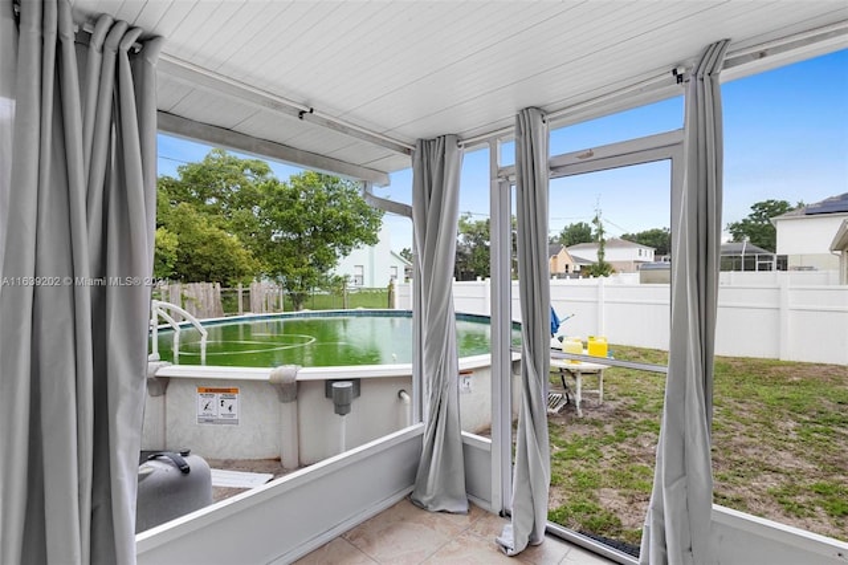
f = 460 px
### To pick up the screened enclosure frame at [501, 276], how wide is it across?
0.93 m.

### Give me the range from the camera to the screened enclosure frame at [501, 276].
2.68 m.

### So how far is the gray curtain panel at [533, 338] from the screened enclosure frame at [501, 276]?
0.46 m.

